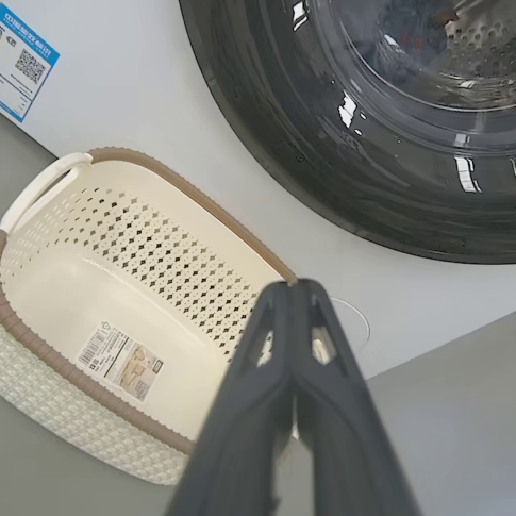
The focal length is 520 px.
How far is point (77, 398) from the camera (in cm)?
35.7
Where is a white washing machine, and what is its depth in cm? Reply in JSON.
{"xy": [500, 50], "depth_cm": 40.7}
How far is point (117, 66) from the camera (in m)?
0.463
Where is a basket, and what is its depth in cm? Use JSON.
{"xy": [126, 270], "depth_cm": 54.3}
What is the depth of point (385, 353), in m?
0.613
